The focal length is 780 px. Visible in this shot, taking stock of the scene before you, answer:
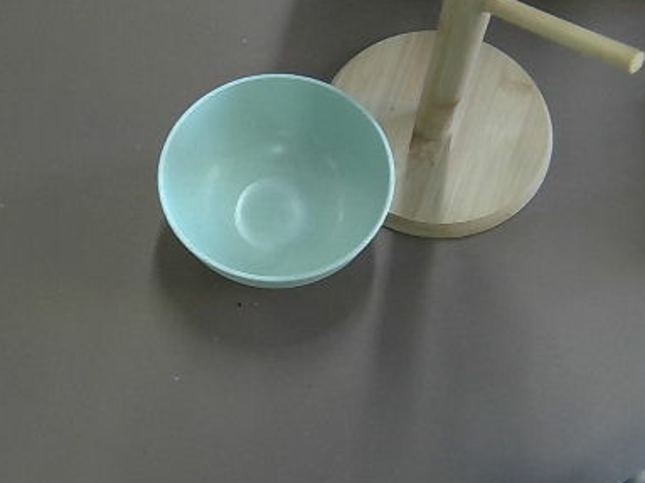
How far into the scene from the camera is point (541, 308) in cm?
47.5

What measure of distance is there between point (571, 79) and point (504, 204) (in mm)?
115

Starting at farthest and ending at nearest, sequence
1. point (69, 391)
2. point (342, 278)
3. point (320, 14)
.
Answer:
1. point (320, 14)
2. point (342, 278)
3. point (69, 391)

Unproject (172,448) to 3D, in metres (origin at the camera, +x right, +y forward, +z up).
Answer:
(-0.085, 0.433, -0.118)

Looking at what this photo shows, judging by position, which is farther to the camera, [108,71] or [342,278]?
[108,71]

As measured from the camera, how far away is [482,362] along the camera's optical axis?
460mm

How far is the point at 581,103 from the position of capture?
0.535 m

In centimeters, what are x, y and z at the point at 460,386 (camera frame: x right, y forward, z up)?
(7.9, 45.4, -8.4)

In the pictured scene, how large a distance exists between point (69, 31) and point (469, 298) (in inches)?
13.11

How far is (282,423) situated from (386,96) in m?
0.223

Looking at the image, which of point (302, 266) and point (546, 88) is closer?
point (302, 266)

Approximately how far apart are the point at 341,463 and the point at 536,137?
0.791 feet

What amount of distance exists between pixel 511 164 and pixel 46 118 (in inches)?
12.10

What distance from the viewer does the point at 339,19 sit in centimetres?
55.8

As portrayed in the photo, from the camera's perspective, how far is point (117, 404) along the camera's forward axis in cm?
44.2

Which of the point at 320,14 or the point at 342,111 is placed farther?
the point at 320,14

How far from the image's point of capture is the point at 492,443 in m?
0.441

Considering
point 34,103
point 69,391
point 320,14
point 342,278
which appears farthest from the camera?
point 320,14

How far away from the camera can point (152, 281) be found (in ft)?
1.554

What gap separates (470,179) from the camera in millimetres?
497

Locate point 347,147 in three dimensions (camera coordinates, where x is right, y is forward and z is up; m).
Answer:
(0.015, 0.476, 0.057)

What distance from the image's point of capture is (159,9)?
0.558 m

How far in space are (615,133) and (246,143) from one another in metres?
0.241
